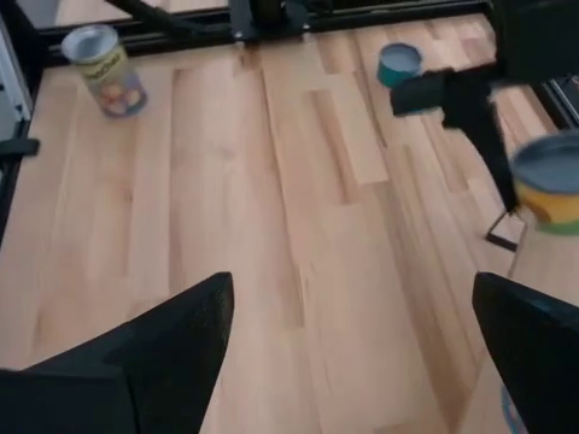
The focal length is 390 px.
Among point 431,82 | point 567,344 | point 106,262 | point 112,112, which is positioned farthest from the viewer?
point 112,112

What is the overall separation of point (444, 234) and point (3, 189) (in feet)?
1.824

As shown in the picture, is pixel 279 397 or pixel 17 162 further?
pixel 17 162

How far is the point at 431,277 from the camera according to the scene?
42.1cm

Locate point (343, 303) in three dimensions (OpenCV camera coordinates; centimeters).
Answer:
(5.8, 9.2, 41.6)

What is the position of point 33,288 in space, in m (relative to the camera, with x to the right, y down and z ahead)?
(-0.282, 0.080, 0.458)

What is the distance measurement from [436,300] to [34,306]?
0.433m

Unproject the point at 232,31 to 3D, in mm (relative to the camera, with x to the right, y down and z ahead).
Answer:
(-88, -290, 627)

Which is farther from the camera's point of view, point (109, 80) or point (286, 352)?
point (109, 80)

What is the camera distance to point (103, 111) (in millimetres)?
585

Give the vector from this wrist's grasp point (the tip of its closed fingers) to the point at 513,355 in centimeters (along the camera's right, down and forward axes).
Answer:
(3.1, 1.2, -2.2)

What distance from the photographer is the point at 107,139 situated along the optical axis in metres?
0.564

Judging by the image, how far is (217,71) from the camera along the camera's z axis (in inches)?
24.31

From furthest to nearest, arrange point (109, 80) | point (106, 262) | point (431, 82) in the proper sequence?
point (109, 80)
point (106, 262)
point (431, 82)

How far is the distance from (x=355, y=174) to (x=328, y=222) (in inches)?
3.11

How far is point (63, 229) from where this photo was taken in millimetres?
494

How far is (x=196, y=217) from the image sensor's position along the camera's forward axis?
0.487 m

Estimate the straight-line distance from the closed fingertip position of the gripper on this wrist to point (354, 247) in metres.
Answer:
0.345

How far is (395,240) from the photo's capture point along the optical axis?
0.448 metres

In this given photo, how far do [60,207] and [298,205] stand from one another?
29.5 centimetres

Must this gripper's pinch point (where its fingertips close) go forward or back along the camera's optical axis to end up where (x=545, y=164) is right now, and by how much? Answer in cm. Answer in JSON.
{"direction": "forward", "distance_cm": 11.8}

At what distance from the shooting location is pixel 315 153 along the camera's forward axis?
522 millimetres

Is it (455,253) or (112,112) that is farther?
(112,112)

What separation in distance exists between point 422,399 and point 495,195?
0.260 metres

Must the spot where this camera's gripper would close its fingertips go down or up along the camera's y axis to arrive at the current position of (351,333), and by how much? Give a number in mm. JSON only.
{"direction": "down", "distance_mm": 100}

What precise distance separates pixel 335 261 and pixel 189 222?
0.595 feet

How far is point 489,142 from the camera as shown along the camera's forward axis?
22.7 cm
